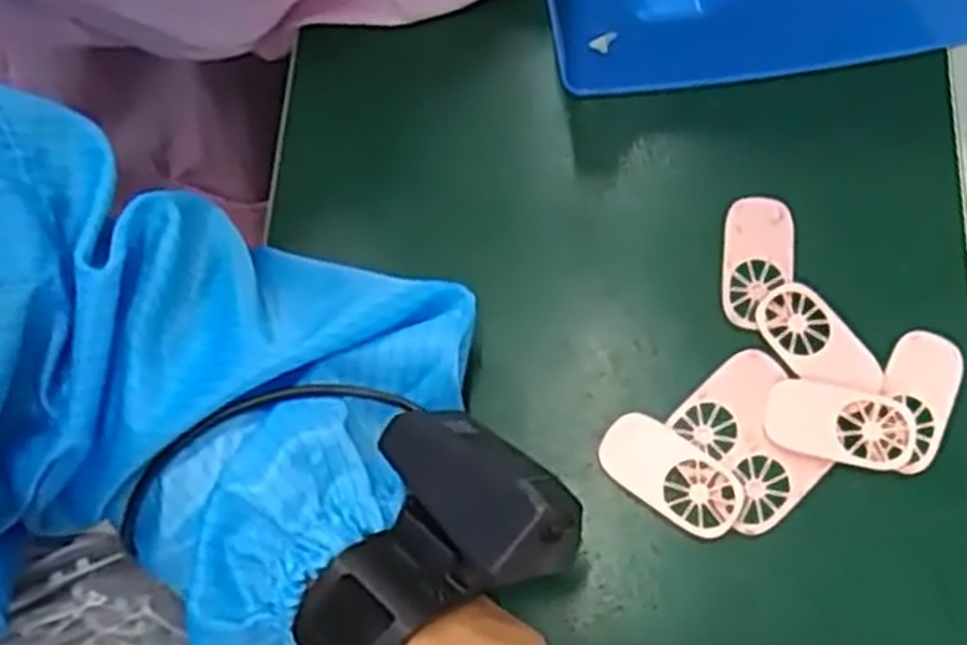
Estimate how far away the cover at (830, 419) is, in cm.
38.5
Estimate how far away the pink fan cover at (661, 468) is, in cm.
38.2
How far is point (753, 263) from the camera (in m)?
0.409
